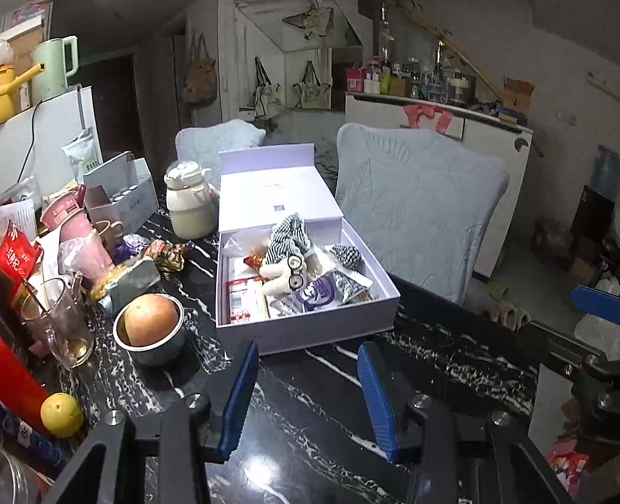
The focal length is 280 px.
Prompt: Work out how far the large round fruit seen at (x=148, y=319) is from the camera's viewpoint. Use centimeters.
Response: 27.1

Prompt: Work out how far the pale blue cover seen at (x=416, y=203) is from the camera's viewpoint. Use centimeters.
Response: 63.3

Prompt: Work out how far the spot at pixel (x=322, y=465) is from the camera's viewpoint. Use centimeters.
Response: 20.6

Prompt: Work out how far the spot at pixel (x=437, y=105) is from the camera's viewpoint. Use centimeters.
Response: 128.3

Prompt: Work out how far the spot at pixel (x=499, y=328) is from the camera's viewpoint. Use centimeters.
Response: 34.5

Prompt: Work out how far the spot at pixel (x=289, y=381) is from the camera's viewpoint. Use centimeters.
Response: 28.9

